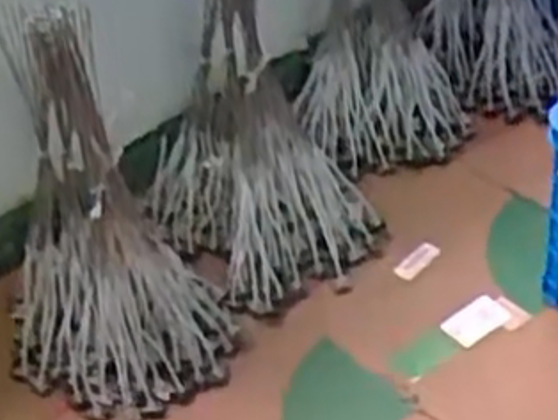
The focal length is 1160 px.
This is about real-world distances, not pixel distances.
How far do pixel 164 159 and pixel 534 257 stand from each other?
628 mm

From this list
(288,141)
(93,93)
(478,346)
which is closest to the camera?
(93,93)

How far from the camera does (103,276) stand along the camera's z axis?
1.735 meters

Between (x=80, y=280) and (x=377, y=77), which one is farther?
(x=377, y=77)

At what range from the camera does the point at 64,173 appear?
169.6 cm

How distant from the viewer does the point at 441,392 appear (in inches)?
65.24

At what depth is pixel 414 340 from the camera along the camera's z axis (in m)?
1.841

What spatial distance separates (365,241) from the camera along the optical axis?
1928 mm

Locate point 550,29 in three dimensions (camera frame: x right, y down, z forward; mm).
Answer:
(515, -342, 2208)

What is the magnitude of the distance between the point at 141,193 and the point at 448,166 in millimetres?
536

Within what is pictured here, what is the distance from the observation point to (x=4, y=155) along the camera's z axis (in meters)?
1.847

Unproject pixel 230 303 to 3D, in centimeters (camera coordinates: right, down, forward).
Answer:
(-7.8, 14.9, 184.8)

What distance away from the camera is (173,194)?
6.507ft

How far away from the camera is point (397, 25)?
205.9cm

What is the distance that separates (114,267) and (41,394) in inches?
9.19

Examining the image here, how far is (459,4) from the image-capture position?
6.878ft

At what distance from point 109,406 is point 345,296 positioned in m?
0.412

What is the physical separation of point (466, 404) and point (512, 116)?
0.666 meters

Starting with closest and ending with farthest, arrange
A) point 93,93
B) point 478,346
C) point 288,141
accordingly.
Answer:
point 93,93
point 478,346
point 288,141

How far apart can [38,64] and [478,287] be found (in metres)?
0.800

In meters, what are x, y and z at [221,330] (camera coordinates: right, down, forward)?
(-0.090, 0.187, 1.805)

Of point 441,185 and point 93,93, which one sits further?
point 441,185

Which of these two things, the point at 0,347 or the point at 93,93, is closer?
the point at 93,93
